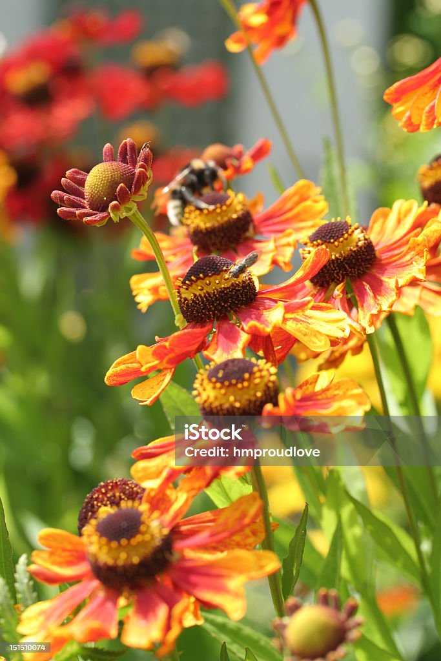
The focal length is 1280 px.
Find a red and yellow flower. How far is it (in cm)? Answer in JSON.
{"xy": [232, 323], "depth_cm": 29.6}
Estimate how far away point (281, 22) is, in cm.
40.2
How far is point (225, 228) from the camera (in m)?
0.359
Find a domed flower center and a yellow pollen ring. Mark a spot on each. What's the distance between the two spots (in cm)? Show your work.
Domed flower center: pixel (126, 546), depth: about 25.2 cm
Yellow pollen ring: pixel (123, 545), depth: about 25.2 cm
Gap in the image plane: about 0.1 cm
Depth gap = 25.2 - 25.2 = 0.0 cm
Total distance = sqrt(gap in the image plane^2 + depth gap^2) = sqrt(0.1^2 + 0.0^2) = 0.1 cm
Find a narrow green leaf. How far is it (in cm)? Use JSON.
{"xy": [294, 556], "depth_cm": 27.7}
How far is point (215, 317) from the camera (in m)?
0.300
